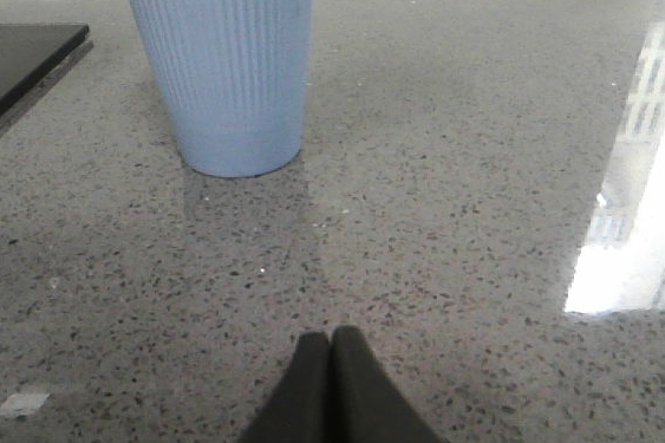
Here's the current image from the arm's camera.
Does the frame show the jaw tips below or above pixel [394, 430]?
The jaw tips appear above pixel [394, 430] in the frame.
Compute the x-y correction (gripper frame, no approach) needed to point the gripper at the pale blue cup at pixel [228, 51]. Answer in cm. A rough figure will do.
The sideways and vertical offset from the gripper's axis to the pale blue cup at pixel [228, 51] is 4 cm to the left and 5 cm up.
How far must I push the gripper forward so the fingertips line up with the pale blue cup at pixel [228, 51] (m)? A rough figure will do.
The pale blue cup at pixel [228, 51]: 0.12 m.
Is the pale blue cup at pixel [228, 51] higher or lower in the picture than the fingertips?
The pale blue cup at pixel [228, 51] is higher in the picture.
